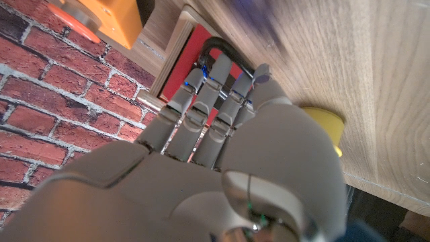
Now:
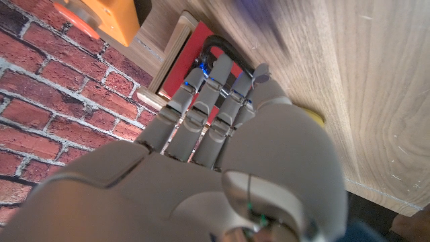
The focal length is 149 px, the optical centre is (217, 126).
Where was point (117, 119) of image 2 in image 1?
[121, 122]
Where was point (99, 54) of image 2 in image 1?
[101, 56]
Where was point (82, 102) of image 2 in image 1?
[86, 106]
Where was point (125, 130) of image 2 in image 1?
[130, 133]
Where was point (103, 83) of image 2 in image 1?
[107, 86]
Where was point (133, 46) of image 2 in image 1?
[135, 47]
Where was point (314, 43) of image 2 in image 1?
[344, 38]
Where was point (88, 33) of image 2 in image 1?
[87, 36]
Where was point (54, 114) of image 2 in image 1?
[59, 119]
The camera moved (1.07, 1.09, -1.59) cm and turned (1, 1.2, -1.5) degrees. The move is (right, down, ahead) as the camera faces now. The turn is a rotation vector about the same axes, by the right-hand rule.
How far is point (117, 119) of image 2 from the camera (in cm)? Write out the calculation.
In image 1: (121, 122)
Lens distortion: small
With the camera's turn undone = (121, 122) rotated by (-1, -1.2, 1.5) degrees = (117, 122)
Shift in y = 122 − 119 = 3 px, too small to triangulate
Depth ≈ 57.7 cm
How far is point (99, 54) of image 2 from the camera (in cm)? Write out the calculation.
In image 1: (101, 56)
Lens distortion: small, but non-square pixels can throw off triangulation
Depth ≈ 50.6 cm
